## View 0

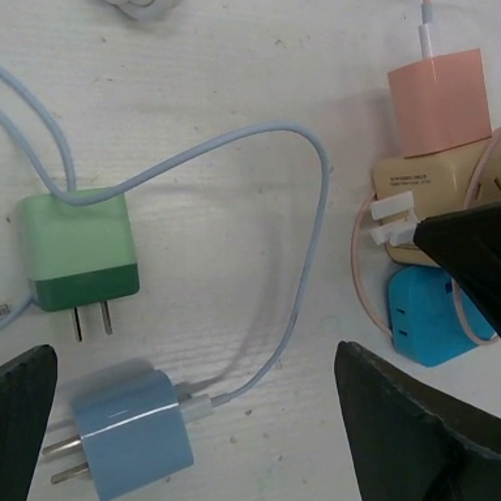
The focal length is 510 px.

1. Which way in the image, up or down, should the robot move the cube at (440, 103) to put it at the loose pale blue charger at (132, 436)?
Down.
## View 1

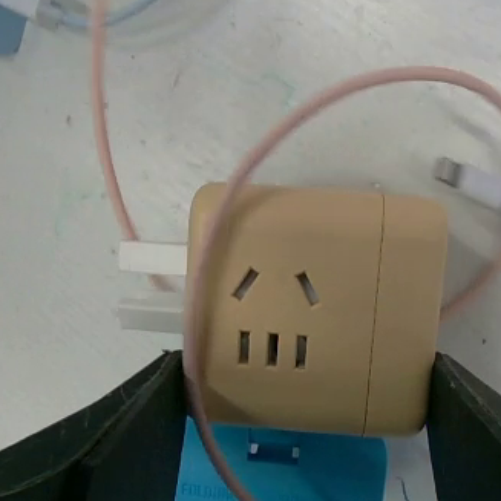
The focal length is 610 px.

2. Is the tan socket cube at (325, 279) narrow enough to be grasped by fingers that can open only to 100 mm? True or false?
True.
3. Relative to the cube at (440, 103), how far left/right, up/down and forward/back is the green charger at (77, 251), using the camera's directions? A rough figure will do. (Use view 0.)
156 mm left, 70 mm down, 40 mm back.
